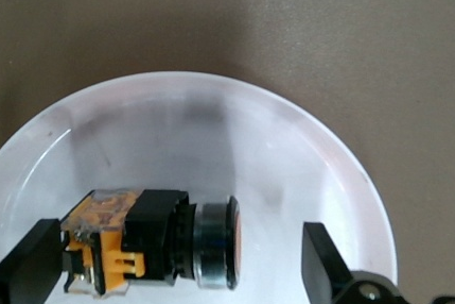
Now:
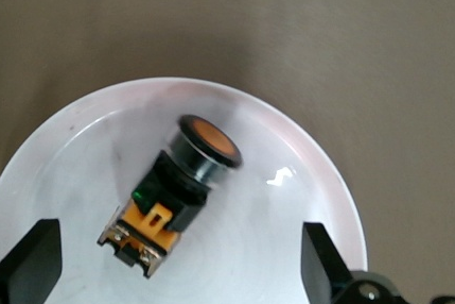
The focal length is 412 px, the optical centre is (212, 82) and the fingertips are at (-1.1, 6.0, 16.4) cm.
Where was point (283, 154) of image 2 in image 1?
[297, 148]
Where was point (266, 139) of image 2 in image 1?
[276, 132]
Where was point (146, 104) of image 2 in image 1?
[133, 102]
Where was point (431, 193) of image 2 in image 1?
out of view
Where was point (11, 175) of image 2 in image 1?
out of view
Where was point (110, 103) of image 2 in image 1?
[91, 103]
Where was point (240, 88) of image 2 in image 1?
[241, 78]
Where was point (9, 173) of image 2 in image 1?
out of view
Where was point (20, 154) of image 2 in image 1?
out of view
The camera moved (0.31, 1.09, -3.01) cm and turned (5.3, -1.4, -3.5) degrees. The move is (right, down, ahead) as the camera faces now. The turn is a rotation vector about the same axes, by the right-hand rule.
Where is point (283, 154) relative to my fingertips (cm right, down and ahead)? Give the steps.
In image 1: (297, 148)
Lens distortion: small
Without the rotation = (297, 148) rotated by (-5.3, 1.4, 3.5) degrees = (304, 194)
Shift in y = 194 - 154 = 40 px
Pixels from centre = 194 - 82 = 112 px
Depth = (focal length * move down - pixels from centre * move ahead) / shift = (412 * 1.09 - 112 * (-3.01)) / 40 = (449.08 - (-337.12)) / 40 = 786.2 / 40 = 19.7 cm
Right of the camera = (x - centre x) * depth / focal length = (283 - 212) * 19.7 / 412 = 3.4 cm
Down from the camera = (y - centre y) * depth / focal length = (154 - 82) * 19.7 / 412 = 3.4 cm
From the fingertips = (right, down, depth) - fingertips = (3.4, 3.4, 19.7) - (-1.1, 6.0, 16.4) = (4.5, -2.6, 3.3) cm
If I closed now, would that point be between the fingertips? no
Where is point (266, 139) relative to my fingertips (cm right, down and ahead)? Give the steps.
In image 1: (276, 132)
Lens distortion: small
Without the rotation = (276, 132) rotated by (-5.3, 1.4, 3.5) degrees = (283, 176)
Shift in y = 176 - 139 = 37 px
Pixels from centre = 176 - 82 = 94 px
Depth = (focal length * move down - pixels from centre * move ahead) / shift = (412 * 1.09 - 94 * (-3.01)) / 37 = (449.08 - (-282.94)) / 37 = 732.02 / 37 = 19.8 cm
Right of the camera = (x - centre x) * depth / focal length = (266 - 212) * 19.8 / 412 = 2.6 cm
Down from the camera = (y - centre y) * depth / focal length = (139 - 82) * 19.8 / 412 = 2.7 cm
From the fingertips = (right, down, depth) - fingertips = (2.6, 2.7, 19.8) - (-1.1, 6.0, 16.4) = (3.7, -3.3, 3.4) cm
If I closed now, would that point be between the fingertips? no
